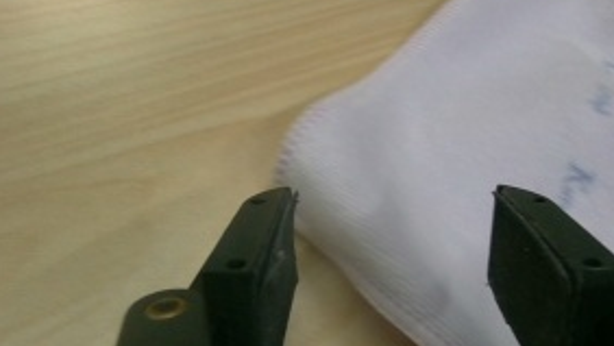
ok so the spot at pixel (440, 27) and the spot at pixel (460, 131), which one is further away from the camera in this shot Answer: spot at pixel (440, 27)
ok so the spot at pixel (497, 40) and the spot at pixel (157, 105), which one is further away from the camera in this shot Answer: spot at pixel (497, 40)
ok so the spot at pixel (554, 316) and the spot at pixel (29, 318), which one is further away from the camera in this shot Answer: spot at pixel (29, 318)
